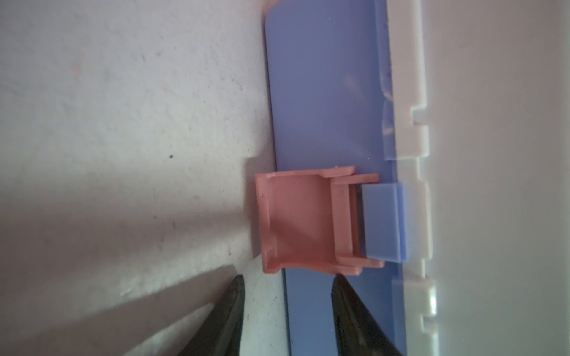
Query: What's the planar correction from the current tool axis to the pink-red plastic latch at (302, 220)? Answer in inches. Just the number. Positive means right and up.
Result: (0.3, 0.8)
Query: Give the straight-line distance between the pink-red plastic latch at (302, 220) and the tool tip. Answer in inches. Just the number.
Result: 1.2
